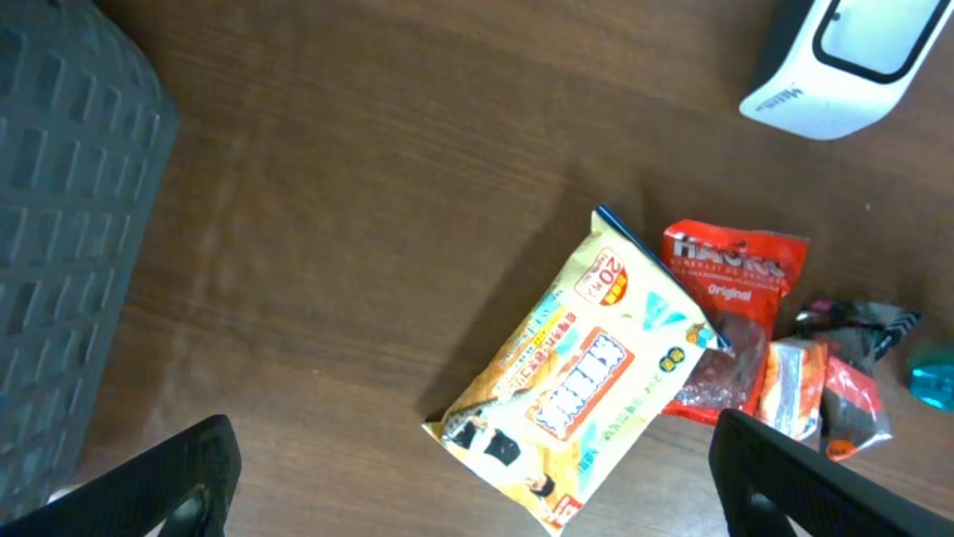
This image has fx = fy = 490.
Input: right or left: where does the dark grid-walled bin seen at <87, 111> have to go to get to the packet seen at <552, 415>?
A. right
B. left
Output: A
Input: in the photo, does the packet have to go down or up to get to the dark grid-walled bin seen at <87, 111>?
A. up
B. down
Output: A
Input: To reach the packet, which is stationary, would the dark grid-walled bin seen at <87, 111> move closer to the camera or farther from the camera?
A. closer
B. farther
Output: B
